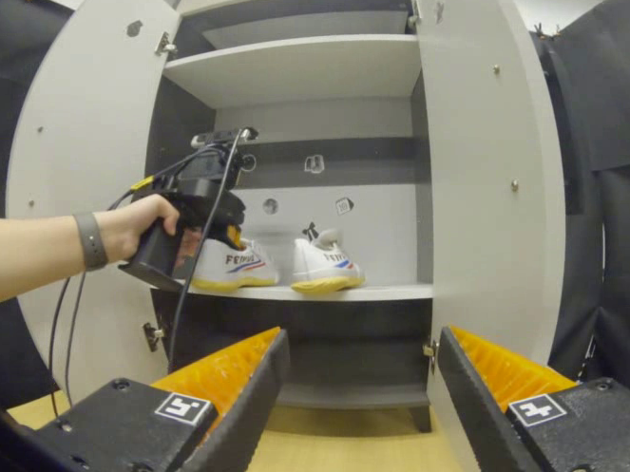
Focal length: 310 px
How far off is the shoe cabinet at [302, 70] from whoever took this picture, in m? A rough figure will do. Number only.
0.52

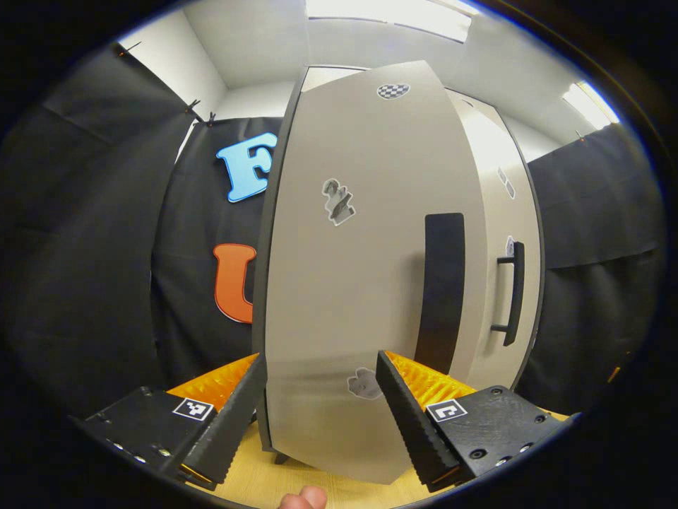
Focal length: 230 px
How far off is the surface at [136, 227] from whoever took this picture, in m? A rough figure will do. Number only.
0.55

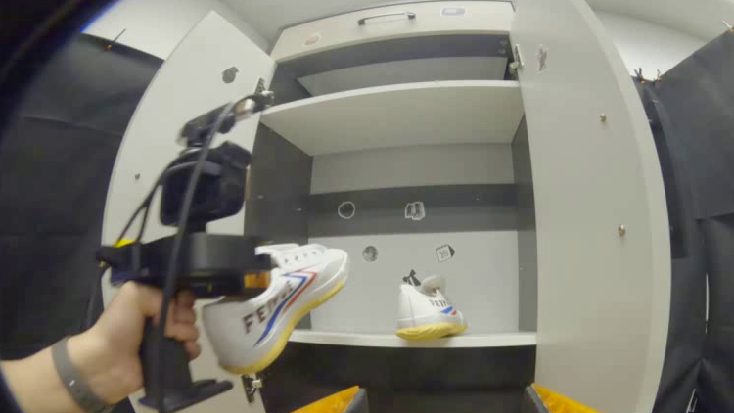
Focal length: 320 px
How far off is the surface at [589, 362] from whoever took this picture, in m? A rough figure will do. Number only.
0.17

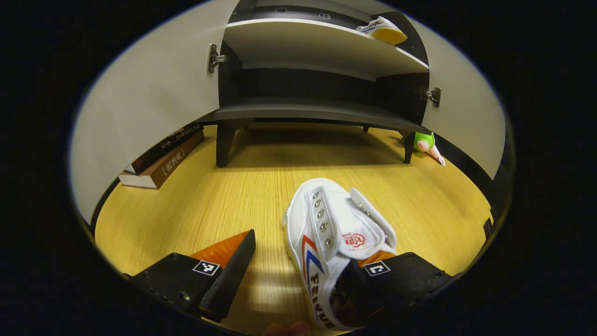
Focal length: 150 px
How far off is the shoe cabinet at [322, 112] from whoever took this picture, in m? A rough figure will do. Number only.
0.24

